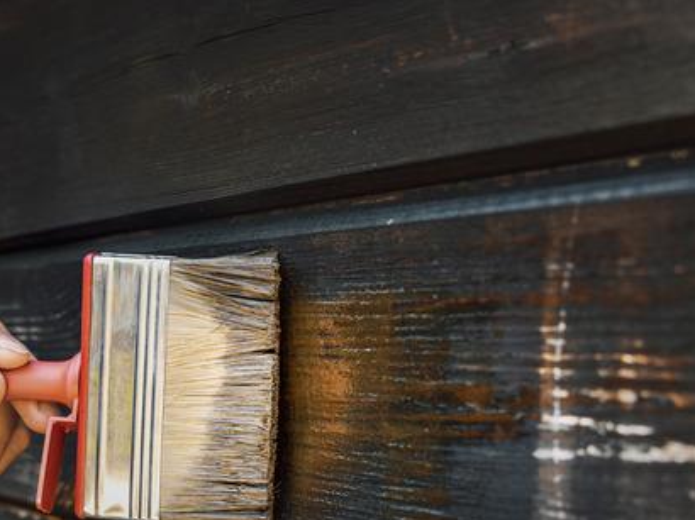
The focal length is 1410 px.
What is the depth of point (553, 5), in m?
0.455
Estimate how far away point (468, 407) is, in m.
0.485
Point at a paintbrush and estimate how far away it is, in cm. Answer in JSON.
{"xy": [124, 390], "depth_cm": 51.2}
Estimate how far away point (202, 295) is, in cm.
52.0
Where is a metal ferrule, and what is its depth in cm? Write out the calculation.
Location: (124, 387)
Edges: (121, 519), (131, 258)
Span in the image = √((131 − 121)² + (519 − 258)²) = 261 px
True span ≈ 9.5 cm
Distance = focal length × true span / span in the image = 1410 × 9.5 / 261 = 51.3 cm
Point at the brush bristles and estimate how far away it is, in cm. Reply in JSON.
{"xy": [221, 392], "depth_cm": 52.5}
